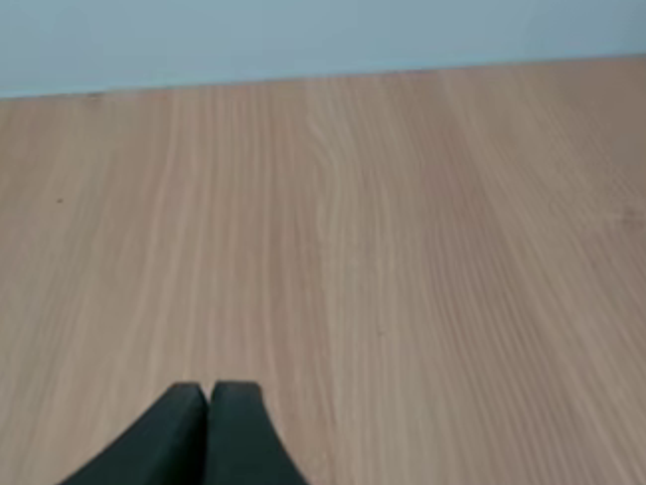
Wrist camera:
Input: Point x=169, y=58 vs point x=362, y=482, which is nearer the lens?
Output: Point x=362, y=482.
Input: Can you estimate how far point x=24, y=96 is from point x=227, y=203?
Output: 18.6 cm.
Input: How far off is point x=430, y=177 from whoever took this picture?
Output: 38.6 cm.
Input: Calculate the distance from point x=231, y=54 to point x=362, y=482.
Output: 29.7 cm.
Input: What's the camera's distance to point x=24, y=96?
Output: 47.4 cm.
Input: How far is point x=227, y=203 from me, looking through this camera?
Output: 37.6 cm.
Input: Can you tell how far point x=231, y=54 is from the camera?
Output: 46.7 cm.
